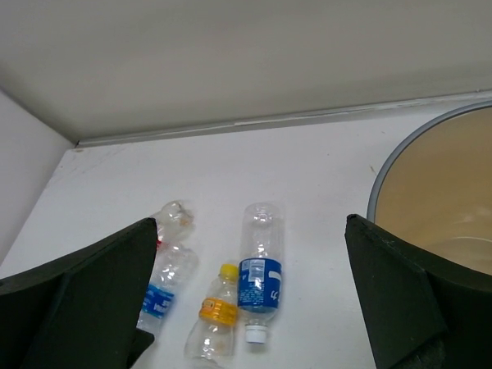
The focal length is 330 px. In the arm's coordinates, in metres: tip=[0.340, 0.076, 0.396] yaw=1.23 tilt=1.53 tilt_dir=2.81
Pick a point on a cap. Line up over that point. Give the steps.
Cap: at (256, 332)
Going straight down, the gripper lands at: (349, 355)
Gap right in the picture ≈ -0.118 m
Gap up in the picture ≈ 0.029 m
Picture right, in the arm's axes = (cos(yaw), sin(yaw)) = (cos(1.23), sin(1.23)) = (0.334, 0.942)
Picture up, in the arm's axes = (-sin(yaw), cos(yaw)) = (-0.942, 0.334)
Move = gap right * picture right + gap up * picture up = -0.118 * (0.334, 0.942) + 0.029 * (-0.942, 0.334) = (-0.067, -0.101) m
Goal = tip + move = (0.340, 0.076) + (-0.067, -0.101) = (0.273, -0.025) m
Distance to move = sqrt((-0.067)^2 + (-0.101)^2) = 0.121 m
Lined up to begin with (within 0.02 m)? 0.121 >= 0.02, so no
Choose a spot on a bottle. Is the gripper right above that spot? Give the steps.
Bottle: at (261, 240)
Going straight down, the gripper lands at: (349, 355)
Gap right in the picture ≈ -0.118 m
Gap up in the picture ≈ 0.183 m
Picture right, in the arm's axes = (cos(yaw), sin(yaw)) = (cos(1.23), sin(1.23)) = (0.334, 0.942)
Picture up, in the arm's axes = (-sin(yaw), cos(yaw)) = (-0.942, 0.334)
Move = gap right * picture right + gap up * picture up = -0.118 * (0.334, 0.942) + 0.183 * (-0.942, 0.334) = (-0.212, -0.050) m
Goal = tip + move = (0.340, 0.076) + (-0.212, -0.050) = (0.128, 0.026) m
Distance to move = sqrt((-0.212)^2 + (-0.050)^2) = 0.218 m
Lined up (within 0.02 m)? 0.218 >= 0.02, so no
